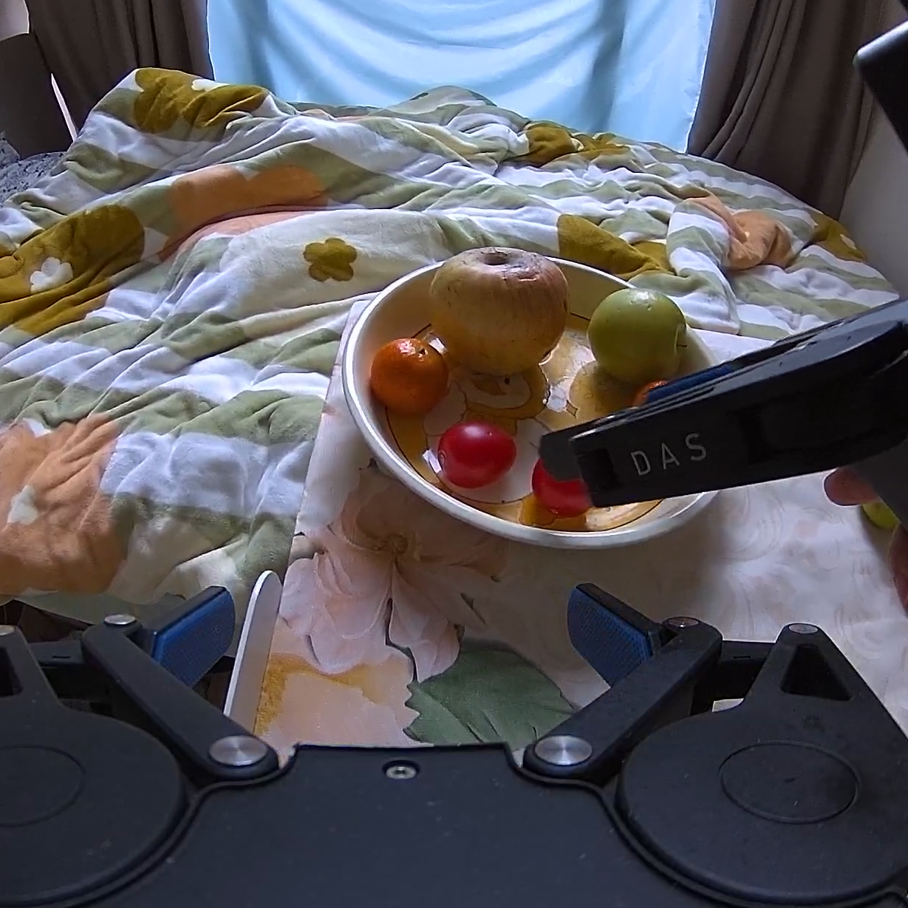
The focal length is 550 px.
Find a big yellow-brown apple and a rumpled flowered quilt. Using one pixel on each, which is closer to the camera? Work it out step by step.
Big yellow-brown apple: at (501, 309), depth ≈ 24.2 cm
Rumpled flowered quilt: at (106, 305), depth ≈ 65.6 cm
Comparison: 24.2 < 65.6
Closer: big yellow-brown apple
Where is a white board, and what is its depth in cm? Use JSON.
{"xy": [261, 638], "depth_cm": 18.7}
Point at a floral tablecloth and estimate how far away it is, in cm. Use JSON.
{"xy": [401, 564], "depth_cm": 22.5}
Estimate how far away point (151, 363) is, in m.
0.566
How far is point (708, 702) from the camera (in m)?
0.085
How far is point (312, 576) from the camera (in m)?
0.217
